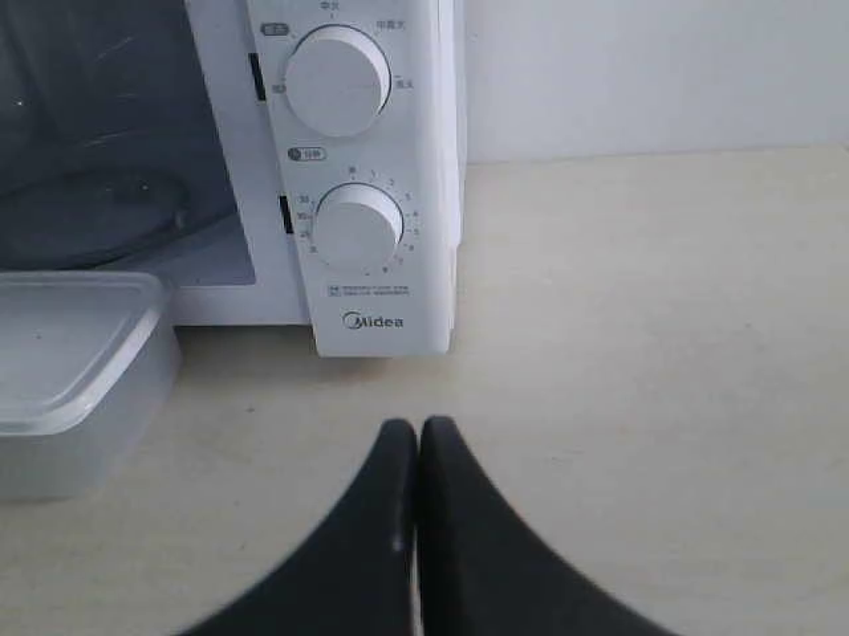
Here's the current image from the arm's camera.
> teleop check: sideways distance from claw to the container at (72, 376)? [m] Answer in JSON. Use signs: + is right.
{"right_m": -0.177}
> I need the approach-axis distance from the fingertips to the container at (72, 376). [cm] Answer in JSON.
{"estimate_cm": 20.2}
